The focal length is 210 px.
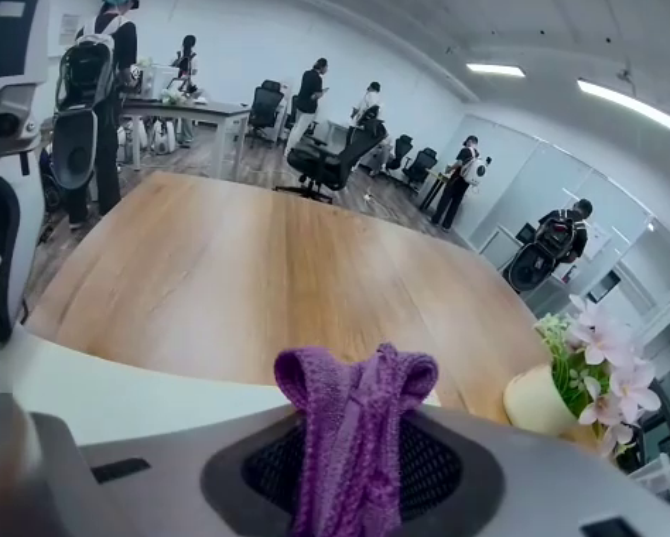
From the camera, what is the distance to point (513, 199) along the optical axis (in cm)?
302.6

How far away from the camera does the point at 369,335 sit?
23.2 cm

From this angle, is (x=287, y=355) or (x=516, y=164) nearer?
(x=287, y=355)

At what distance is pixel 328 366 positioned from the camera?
0.090 meters

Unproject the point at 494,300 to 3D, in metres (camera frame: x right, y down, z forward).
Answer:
(0.389, 0.069, 0.438)

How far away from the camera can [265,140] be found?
389.6 centimetres

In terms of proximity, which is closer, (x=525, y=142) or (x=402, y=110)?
(x=525, y=142)

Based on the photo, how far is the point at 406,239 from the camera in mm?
488

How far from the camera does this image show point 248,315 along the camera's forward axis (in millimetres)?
201

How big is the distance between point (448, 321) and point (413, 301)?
0.229 feet

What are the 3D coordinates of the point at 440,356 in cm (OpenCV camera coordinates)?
(13.7, 11.3, 24.1)

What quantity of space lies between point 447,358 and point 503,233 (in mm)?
3265

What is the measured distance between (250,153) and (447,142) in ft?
14.153

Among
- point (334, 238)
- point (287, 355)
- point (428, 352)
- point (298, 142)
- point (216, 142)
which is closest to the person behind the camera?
point (287, 355)

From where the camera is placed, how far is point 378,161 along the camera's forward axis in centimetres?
422.2

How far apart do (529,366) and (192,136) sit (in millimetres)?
4587

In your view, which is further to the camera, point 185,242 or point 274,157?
point 274,157

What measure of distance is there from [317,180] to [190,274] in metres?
1.925

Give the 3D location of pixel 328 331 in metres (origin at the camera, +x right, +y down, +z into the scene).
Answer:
(-0.007, 0.066, 0.218)

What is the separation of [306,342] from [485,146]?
531.9 centimetres

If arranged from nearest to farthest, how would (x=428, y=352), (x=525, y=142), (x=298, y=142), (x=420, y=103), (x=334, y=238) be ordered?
(x=428, y=352)
(x=334, y=238)
(x=298, y=142)
(x=525, y=142)
(x=420, y=103)

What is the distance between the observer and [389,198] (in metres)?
3.776

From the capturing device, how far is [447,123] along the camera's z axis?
13.719 feet
